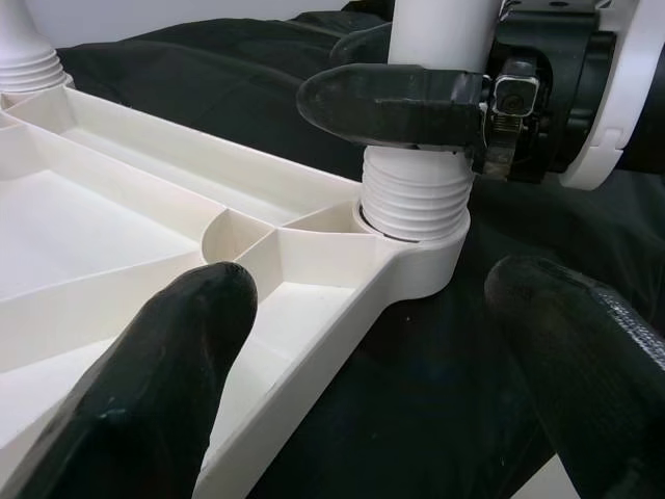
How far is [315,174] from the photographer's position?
21.0 cm

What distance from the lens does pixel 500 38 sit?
12.5 cm

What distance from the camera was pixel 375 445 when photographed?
152 millimetres

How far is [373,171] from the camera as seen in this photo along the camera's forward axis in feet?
0.559

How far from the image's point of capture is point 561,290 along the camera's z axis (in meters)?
0.075

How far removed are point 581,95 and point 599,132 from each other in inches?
0.47

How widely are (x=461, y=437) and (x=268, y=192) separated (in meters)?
0.154

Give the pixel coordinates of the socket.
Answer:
[428,272]

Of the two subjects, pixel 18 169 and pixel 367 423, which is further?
pixel 18 169

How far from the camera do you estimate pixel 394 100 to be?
124 mm

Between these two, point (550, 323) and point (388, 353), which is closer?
point (550, 323)

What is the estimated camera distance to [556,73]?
121mm

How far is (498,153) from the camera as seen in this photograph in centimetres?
13.0

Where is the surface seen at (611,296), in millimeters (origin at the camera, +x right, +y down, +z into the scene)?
(45, 8, 69)

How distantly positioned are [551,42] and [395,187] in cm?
7.0

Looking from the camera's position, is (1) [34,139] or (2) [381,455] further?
(1) [34,139]

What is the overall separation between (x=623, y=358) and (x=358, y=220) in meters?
0.136

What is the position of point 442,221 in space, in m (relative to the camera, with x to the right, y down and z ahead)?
(0.044, -0.011, 0.177)
